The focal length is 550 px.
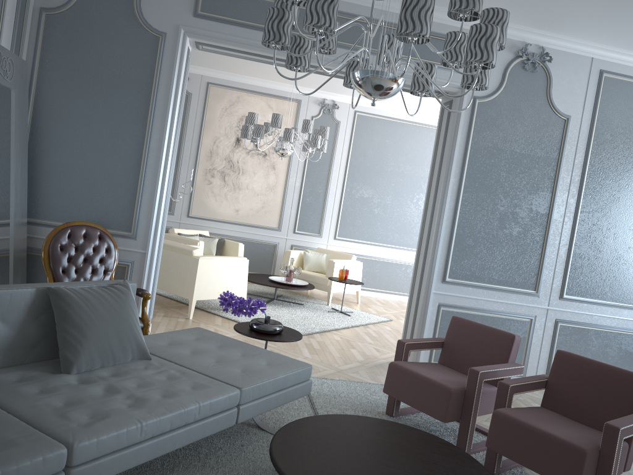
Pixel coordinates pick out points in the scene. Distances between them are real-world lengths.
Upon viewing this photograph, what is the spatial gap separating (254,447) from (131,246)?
6.07 ft

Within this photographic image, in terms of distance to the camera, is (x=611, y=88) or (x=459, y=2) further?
(x=611, y=88)

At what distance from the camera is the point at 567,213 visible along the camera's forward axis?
14.3 feet

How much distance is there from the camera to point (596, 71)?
431 centimetres

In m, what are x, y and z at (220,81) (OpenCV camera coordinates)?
(-1.29, -1.97, 7.39)

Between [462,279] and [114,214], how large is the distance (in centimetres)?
261

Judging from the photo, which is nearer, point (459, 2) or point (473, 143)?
point (459, 2)

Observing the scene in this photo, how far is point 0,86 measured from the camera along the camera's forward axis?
3.17 meters

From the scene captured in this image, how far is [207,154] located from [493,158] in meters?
4.31

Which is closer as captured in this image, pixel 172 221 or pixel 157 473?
pixel 157 473

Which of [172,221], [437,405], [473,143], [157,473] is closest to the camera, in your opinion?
[157,473]

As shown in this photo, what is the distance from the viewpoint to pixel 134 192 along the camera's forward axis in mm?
3811

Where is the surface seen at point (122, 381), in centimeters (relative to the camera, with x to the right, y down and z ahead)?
(-76, 60, 214)

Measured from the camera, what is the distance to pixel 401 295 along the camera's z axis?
799cm

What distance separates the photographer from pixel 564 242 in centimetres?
436

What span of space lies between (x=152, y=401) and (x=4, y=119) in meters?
2.18

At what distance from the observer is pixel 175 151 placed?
406 cm

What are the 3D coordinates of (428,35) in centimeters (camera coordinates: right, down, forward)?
(38, -65, 185)

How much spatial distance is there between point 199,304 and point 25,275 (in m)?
2.07

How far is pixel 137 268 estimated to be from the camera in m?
3.85

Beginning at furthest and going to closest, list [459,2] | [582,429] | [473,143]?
[473,143]
[582,429]
[459,2]

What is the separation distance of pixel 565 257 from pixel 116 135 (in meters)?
3.52

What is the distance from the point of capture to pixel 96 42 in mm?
3710
